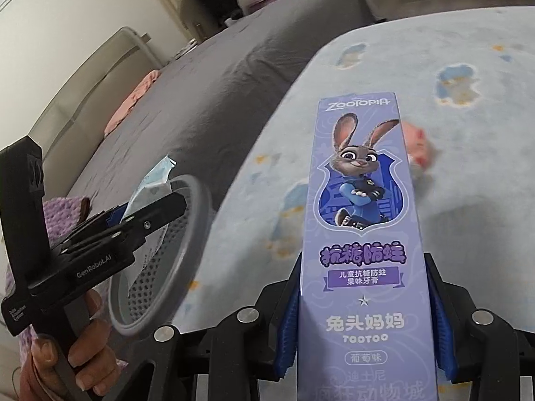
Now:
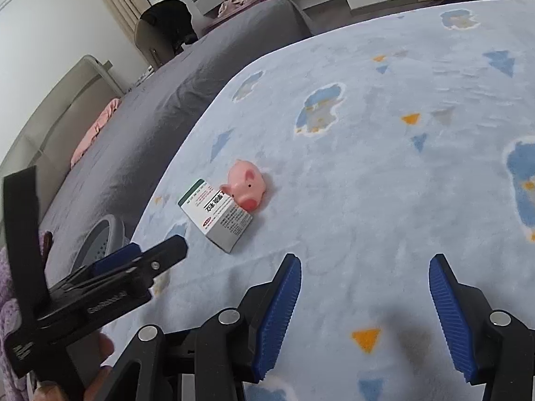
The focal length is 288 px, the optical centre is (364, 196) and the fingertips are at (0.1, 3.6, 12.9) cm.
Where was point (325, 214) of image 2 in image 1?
[499, 175]
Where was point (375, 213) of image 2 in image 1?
out of view
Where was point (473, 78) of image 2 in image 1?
out of view
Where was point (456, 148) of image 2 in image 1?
out of view
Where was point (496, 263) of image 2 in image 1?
out of view
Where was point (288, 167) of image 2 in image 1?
[445, 133]
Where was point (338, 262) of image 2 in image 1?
[525, 216]
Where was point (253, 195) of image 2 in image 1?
[423, 154]
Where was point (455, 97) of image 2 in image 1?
out of view
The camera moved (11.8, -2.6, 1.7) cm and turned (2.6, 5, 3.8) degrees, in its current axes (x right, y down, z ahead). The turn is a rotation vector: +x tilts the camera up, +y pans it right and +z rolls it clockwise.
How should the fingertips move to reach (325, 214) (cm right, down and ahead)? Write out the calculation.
Same point in image 1: (499, 175)
Lens distortion: too large to triangulate
Depth by eye ~ 20.6 cm
Right of the camera = (x - centre x) * depth / focal length = (325 - 364) * 20.6 / 288 = -2.8 cm
Down from the camera = (y - centre y) * depth / focal length = (214 - 196) * 20.6 / 288 = 1.3 cm
Offset = (right, down, depth) - fingertips = (-2.8, 1.3, 20.6) - (0.1, 3.6, 12.9) = (-2.9, -2.3, 7.7) cm
Between the fingers? no
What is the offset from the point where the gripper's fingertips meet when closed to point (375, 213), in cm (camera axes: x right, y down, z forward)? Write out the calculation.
Same point in image 1: out of view, so can't triangulate
Depth by eye ~ 19.2 cm
Right of the camera = (x - centre x) * depth / focal length = (375 - 364) * 19.2 / 288 = 0.7 cm
Down from the camera = (y - centre y) * depth / focal length = (213 - 196) * 19.2 / 288 = 1.1 cm
Offset = (right, down, depth) - fingertips = (0.7, 1.1, 19.2) - (0.1, 3.6, 12.9) = (0.6, -2.5, 6.3) cm
Between the fingers? no
